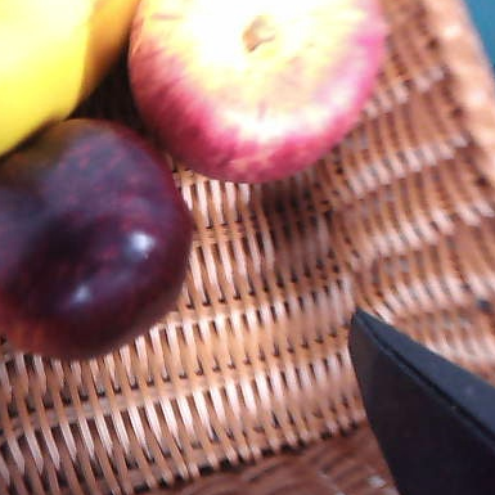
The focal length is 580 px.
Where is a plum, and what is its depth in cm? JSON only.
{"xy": [77, 235], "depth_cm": 13.2}
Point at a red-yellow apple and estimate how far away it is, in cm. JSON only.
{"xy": [255, 41], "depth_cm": 14.8}
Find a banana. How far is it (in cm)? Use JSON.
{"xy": [30, 28], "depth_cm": 14.9}
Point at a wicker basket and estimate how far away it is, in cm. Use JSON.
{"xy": [293, 307], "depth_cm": 19.7}
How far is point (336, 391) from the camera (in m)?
0.193
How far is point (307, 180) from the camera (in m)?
0.208
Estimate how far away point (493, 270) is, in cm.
16.0
